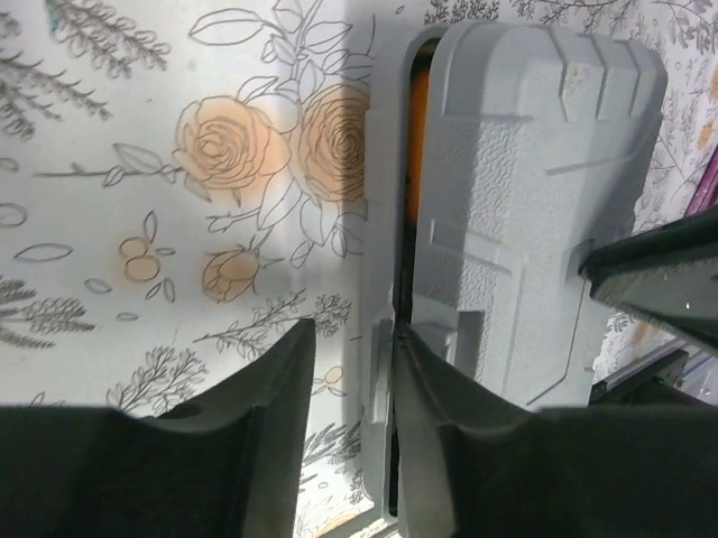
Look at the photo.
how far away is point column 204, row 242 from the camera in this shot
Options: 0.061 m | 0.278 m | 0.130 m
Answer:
0.130 m
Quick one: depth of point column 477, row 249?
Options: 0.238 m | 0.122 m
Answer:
0.122 m
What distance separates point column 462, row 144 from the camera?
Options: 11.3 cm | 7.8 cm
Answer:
11.3 cm
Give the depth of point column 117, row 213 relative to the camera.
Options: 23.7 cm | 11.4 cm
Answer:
11.4 cm
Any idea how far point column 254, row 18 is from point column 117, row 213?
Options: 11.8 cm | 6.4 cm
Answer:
6.4 cm
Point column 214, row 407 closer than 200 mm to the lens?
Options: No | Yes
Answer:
Yes
